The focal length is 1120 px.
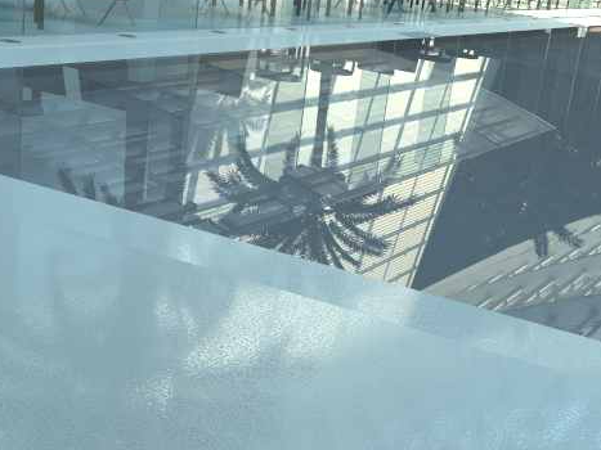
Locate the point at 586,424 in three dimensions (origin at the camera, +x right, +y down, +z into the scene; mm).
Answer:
(932, 651, 3575)

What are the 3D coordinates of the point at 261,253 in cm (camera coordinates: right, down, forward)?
(-17, 14, 513)

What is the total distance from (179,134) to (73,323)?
3.74 m

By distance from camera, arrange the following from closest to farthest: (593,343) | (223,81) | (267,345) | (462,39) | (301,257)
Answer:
(267,345) → (593,343) → (301,257) → (223,81) → (462,39)

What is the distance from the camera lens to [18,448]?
3000mm

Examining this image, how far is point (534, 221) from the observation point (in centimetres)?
642

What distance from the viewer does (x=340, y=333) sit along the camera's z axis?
413cm

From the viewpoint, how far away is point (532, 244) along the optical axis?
232 inches

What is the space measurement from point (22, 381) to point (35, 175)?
276 centimetres

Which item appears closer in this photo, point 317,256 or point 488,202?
point 317,256

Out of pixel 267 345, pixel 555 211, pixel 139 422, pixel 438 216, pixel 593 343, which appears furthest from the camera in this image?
pixel 555 211

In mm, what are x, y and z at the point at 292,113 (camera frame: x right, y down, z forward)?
(-54, -854, 8873)

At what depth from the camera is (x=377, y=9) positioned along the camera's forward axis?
1733 centimetres

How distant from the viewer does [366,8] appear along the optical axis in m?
17.0

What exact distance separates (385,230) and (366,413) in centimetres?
242

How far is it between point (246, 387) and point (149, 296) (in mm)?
864

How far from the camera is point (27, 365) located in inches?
139

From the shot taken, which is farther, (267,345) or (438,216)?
(438,216)

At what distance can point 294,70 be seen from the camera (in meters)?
11.3

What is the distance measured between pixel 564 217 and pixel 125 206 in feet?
8.55

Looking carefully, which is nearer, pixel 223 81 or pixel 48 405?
pixel 48 405

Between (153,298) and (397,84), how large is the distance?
24.3ft

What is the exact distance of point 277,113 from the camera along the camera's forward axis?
879cm
